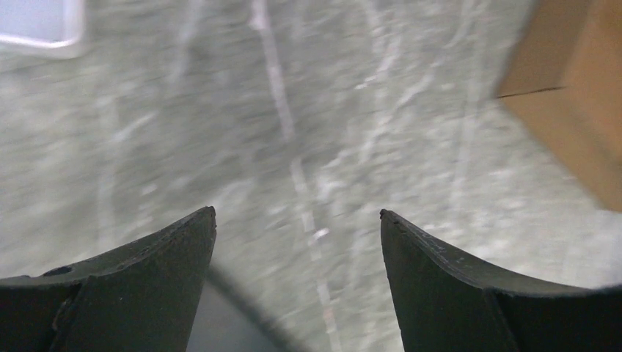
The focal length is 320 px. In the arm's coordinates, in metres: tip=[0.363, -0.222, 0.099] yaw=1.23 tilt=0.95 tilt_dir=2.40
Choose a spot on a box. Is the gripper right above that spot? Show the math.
Box: pixel (560, 91)
Where the gripper would land: (243, 198)
Gap right in the picture: about 0.257 m
Gap up in the picture: about 0.090 m
Picture right, in the arm's axes = (cos(yaw), sin(yaw)) = (cos(1.23), sin(1.23)) = (0.334, 0.942)
Picture up, in the arm's axes = (-sin(yaw), cos(yaw)) = (-0.942, 0.334)
Move = gap right * picture right + gap up * picture up = 0.257 * (0.334, 0.942) + 0.090 * (-0.942, 0.334) = (0.001, 0.272) m
Target = tip + move = (0.363, -0.222) + (0.001, 0.272) = (0.364, 0.050) m
Length of the move = sqrt(0.001^2 + 0.272^2) = 0.272 m
Lined up (within 0.02 m)? 0.272 >= 0.02, so no
